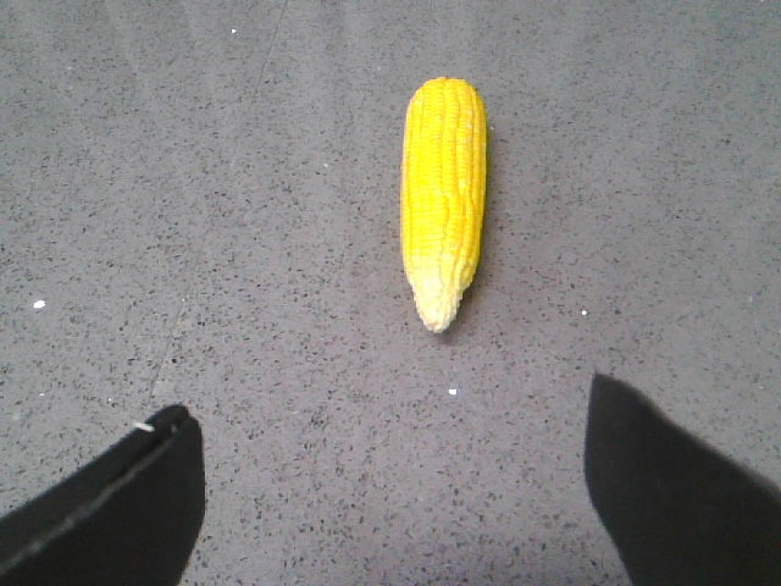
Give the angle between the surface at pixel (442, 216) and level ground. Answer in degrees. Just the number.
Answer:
8
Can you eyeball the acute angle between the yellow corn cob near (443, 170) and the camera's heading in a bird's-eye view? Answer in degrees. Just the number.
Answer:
5
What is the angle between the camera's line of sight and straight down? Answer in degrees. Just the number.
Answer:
37
